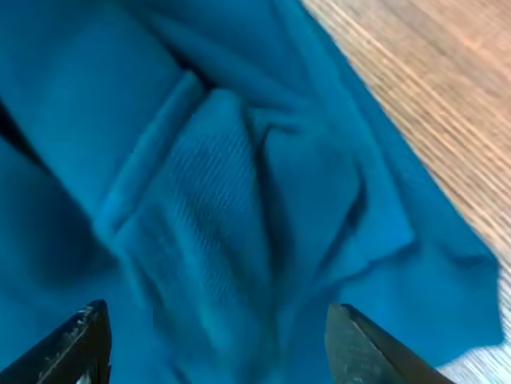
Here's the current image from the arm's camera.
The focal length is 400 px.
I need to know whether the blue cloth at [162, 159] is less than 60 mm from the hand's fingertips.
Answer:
No.
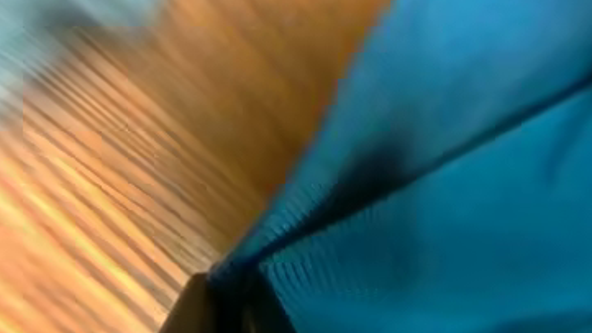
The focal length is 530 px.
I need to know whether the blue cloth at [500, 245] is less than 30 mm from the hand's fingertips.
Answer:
No.
